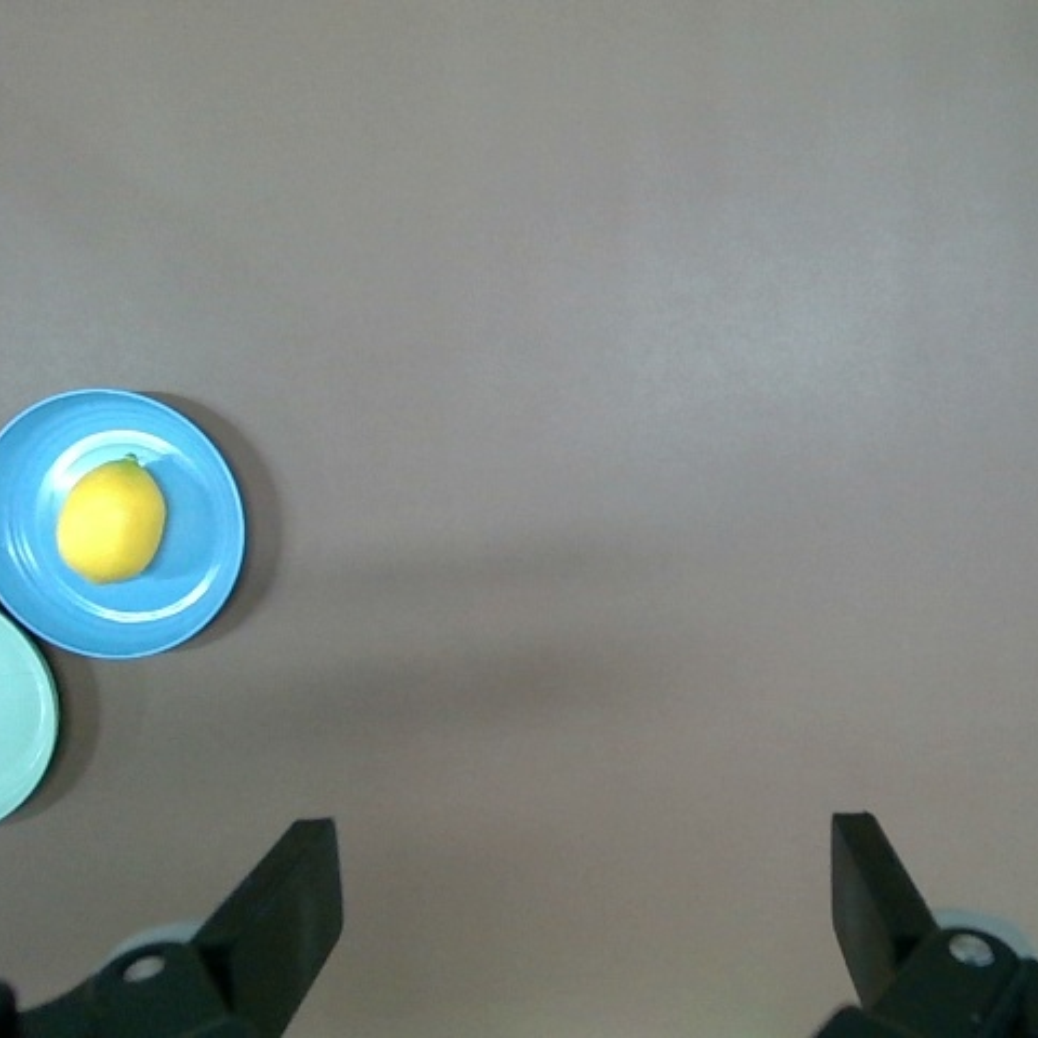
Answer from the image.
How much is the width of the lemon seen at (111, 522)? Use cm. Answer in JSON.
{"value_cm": 8.0}
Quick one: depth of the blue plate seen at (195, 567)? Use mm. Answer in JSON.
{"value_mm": 621}
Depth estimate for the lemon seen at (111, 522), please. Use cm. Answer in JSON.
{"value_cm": 56.3}
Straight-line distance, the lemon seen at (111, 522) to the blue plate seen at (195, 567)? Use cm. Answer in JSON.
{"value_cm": 7.2}
